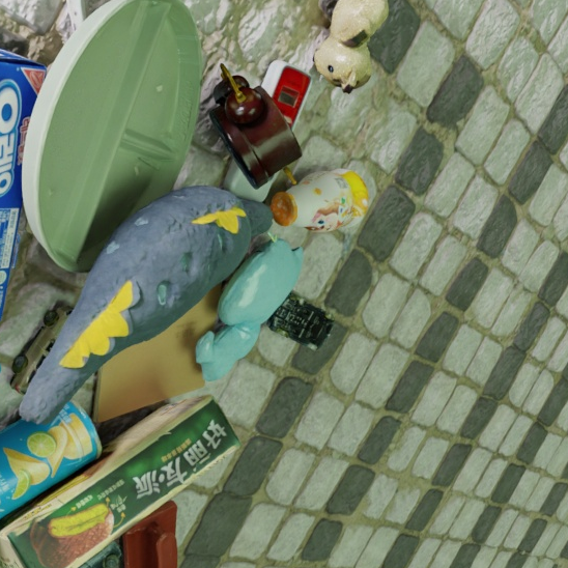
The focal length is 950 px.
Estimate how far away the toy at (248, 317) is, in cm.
98.1
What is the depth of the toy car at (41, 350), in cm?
85.0
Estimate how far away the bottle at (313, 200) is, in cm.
97.8
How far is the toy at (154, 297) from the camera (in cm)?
80.8
